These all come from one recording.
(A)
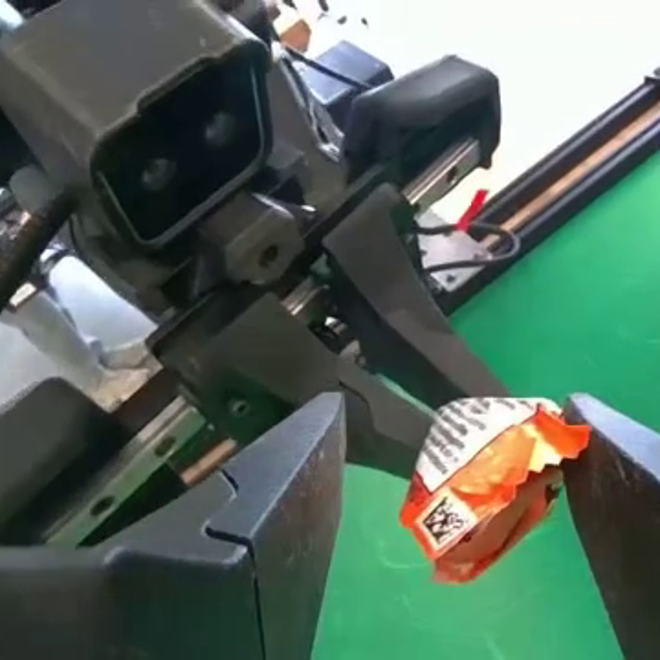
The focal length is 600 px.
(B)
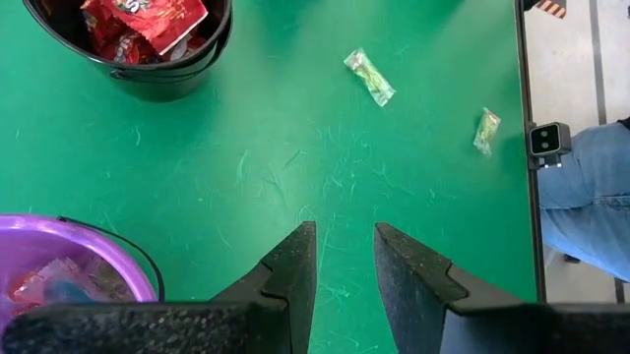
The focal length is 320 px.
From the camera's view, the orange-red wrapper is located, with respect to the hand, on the left.
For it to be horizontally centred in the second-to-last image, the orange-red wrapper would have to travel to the left.
